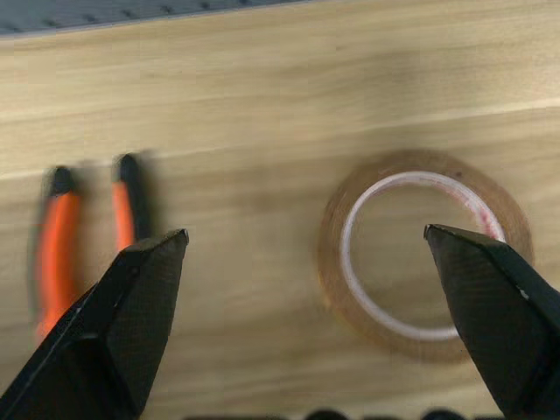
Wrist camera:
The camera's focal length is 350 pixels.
Could you check which is nearer to the camera, the point at x=332, y=108 or the point at x=462, y=278?
=> the point at x=462, y=278
How far from the camera would you say the point at x=189, y=61 is? Roughly is fine. Say it as you would aloud.
=> eight inches
Is the point at x=399, y=344 farther from the camera than the point at x=351, y=134, or is it the other way around?
=> the point at x=351, y=134
Estimate the true distance between the point at x=462, y=278 and the point at x=492, y=128. Roughly is fine. Say it as you would aloud.
=> five inches
I need the actual distance from the point at x=169, y=163 to the point at x=189, y=61, not the on-screen one. Roughly is fine. Say it as you would aloud.
=> three inches
How far away does the point at x=169, y=163 sit from the point where this was shot? Roughly is fine. Say it as you would aloud.
=> seven inches
